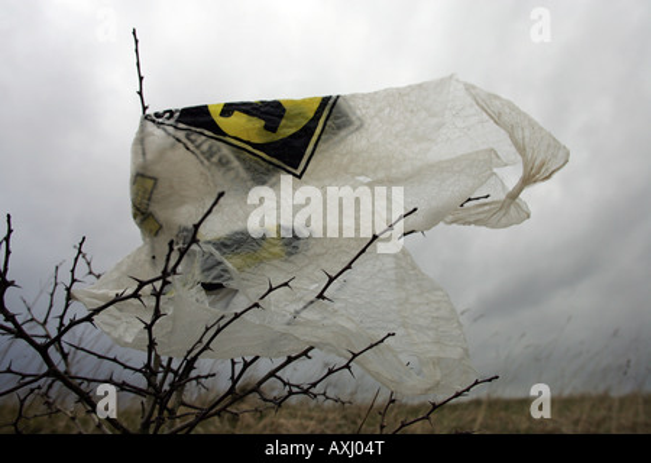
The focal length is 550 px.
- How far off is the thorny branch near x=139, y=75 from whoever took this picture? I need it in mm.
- 511 mm or so.
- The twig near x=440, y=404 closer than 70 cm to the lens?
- Yes
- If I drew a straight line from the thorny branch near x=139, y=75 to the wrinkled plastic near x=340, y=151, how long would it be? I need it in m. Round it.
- Just about 0.20 m.
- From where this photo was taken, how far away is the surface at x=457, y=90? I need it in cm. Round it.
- The surface at x=457, y=90 sits about 53 cm away.
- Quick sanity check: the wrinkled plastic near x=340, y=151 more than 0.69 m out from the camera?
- No
